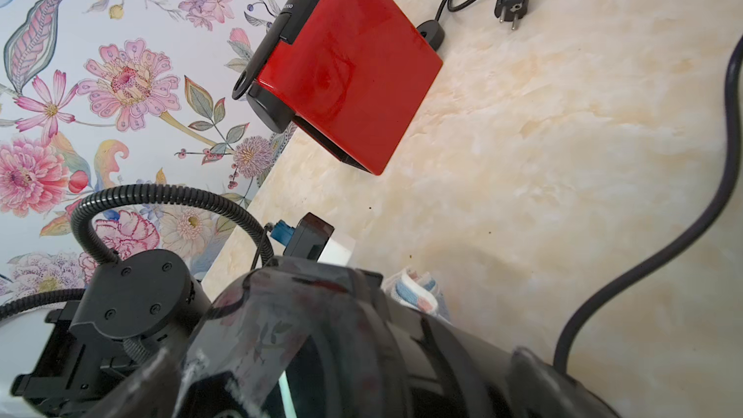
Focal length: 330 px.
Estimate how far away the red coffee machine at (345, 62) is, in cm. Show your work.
Real size ≈ 21.1 cm
Endpoints: (274, 19), (418, 107)
Apparent size = √((418 − 274)² + (107 − 19)²) = 169 px
Depth = focal length × real size / apparent size = 330 × 21.1 / 169 = 41.2 cm
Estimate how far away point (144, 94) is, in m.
0.615
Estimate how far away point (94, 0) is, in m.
0.547
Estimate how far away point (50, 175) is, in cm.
57.3
